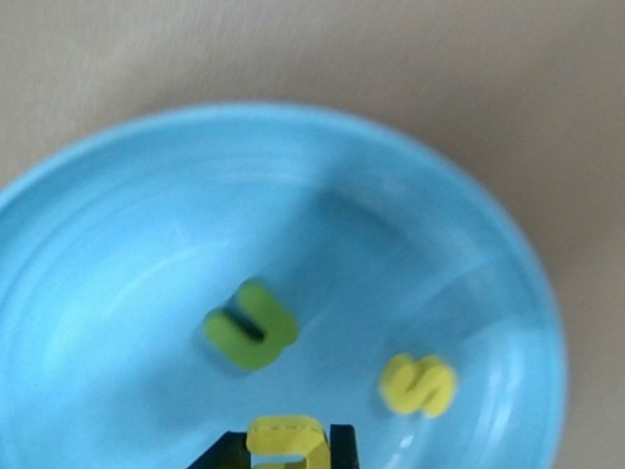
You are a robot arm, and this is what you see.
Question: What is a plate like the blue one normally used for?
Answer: It is normally used for serving or holding food.

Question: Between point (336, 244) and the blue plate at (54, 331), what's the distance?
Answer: Roughly 0.091 metres

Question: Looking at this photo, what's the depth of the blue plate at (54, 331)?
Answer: Roughly 0.160 metres

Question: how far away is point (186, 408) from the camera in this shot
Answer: Roughly 0.172 metres

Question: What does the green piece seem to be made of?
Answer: It seems to be made of foam or plastic.

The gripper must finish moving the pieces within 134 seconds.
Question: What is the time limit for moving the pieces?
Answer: The time limit is 134 seconds.

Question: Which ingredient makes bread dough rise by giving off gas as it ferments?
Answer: Yeast

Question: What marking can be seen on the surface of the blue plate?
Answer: It has faint curved rings that follow its rim.

